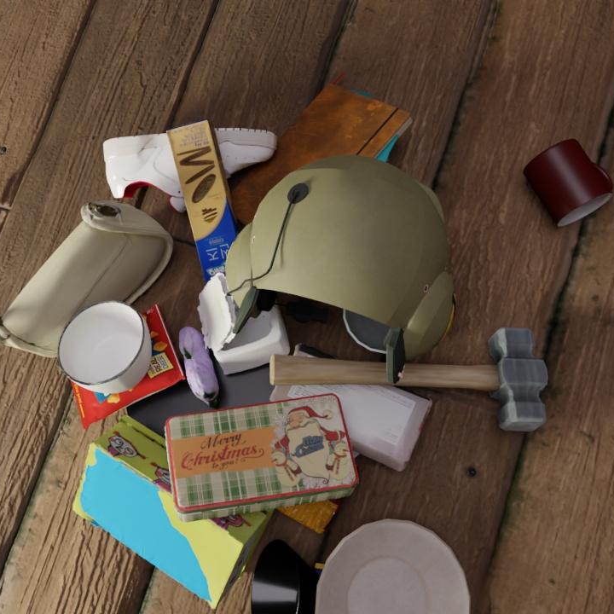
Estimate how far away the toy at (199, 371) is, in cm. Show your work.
Edges: (187, 326), (210, 407)
Actual size parallel to the image plane: about 10.5 cm
Size in the image = sqrt((210 - 187)^2 + (407 - 326)^2) = 84 px
Focal length: about 780 px
Depth = focal length * actual size / size in the image = 780 * 10.5 / 84 = 97.5 cm
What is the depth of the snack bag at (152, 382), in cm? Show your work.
Edges: (72, 390), (171, 342)
Actual size parallel to the image plane: about 14.4 cm
Size in the image = sqrt((171 - 72)^2 + (390 - 342)^2) = 110 px
Depth = focal length * actual size / size in the image = 780 * 14.4 / 110 = 102.1 cm
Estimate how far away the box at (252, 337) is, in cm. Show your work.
Edges: (219, 273), (247, 371)
Actual size parallel to the image plane: about 12.6 cm
Size in the image = sqrt((247 - 219)^2 + (371 - 273)^2) = 102 px
Depth = focal length * actual size / size in the image = 780 * 12.6 / 102 = 96.4 cm
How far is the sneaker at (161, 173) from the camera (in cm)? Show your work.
Edges: (104, 162), (276, 146)
Actual size parallel to the image plane: about 23.7 cm
Size in the image = sqrt((276 - 104)^2 + (162 - 146)^2) = 173 px
Depth = focal length * actual size / size in the image = 780 * 23.7 / 173 = 106.9 cm
